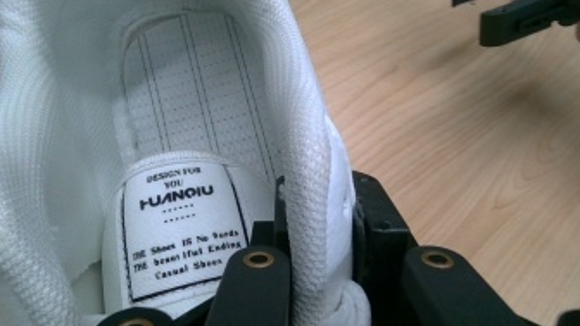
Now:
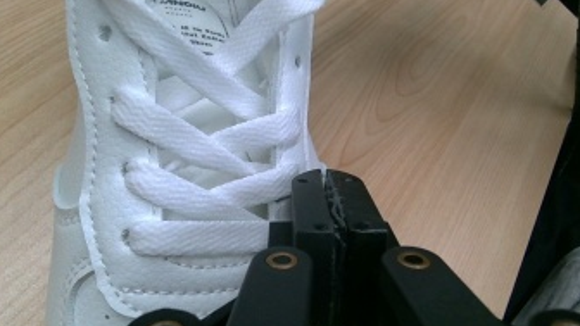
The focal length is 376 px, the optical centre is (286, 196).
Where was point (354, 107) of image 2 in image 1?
[506, 166]
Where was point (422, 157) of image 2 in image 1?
[555, 213]
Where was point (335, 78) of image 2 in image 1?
[492, 142]
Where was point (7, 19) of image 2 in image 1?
hidden
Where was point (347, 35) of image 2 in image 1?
[501, 110]
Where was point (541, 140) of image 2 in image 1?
out of view
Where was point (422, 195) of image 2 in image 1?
[555, 242]
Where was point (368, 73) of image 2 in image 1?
[516, 141]
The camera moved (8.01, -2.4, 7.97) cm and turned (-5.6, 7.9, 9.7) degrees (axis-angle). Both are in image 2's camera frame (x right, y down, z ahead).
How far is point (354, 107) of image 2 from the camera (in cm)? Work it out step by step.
In image 1: (506, 166)
Lens distortion: small
Corrected for the turn = (506, 166) rotated by (5.6, -7.9, -9.7) degrees = (434, 101)
Disparity in x = 434 - 354 = 80 px
Pixels from centre = 434 - 286 = 148 px
Depth = (focal length * move right - pixels from centre * move ahead) / disparity = (376 * 8.01 - 148 * 7.97) / 80 = (3011.76 - 1179.56) / 80 = 1832.2 / 80 = 22.9 cm
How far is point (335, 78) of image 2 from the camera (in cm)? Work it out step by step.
In image 1: (492, 142)
Lens distortion: small
Corrected for the turn = (492, 142) rotated by (5.6, -7.9, -9.7) degrees = (419, 80)
Disparity in x = 419 - 335 = 84 px
Pixels from centre = 419 - 286 = 133 px
Depth = (focal length * move right - pixels from centre * move ahead) / disparity = (376 * 8.01 - 133 * 7.97) / 84 = (3011.76 - 1060.01) / 84 = 1951.75 / 84 = 23.2 cm
